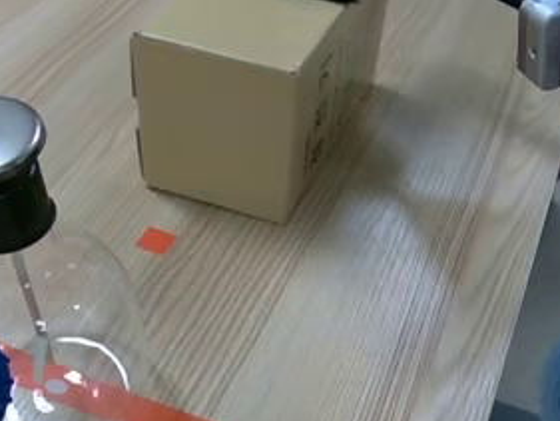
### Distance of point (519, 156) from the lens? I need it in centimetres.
approx. 54.1 cm

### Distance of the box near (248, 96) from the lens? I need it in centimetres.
approx. 43.0 cm

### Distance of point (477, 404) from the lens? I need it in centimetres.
approx. 38.1 cm

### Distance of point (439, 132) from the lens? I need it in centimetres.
approx. 56.0 cm

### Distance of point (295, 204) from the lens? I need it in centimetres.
approx. 49.4 cm

